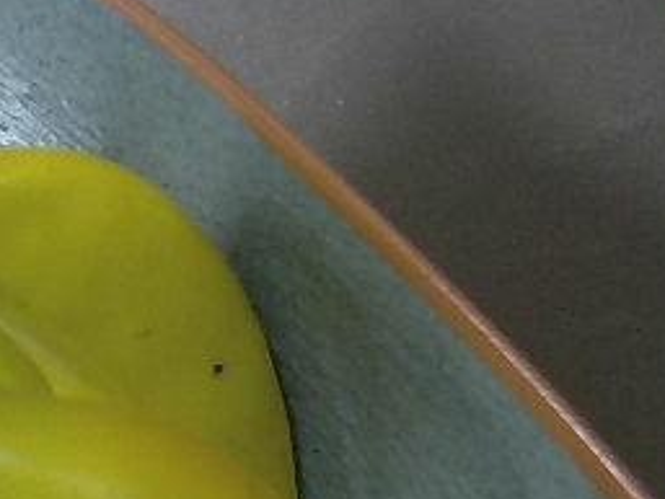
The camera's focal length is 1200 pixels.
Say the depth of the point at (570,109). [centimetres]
23.4

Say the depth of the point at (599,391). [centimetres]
23.2

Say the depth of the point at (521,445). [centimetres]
17.9

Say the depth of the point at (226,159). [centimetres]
21.4

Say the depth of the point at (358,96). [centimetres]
26.4

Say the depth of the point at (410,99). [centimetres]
25.5

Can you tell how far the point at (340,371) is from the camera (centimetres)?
21.3

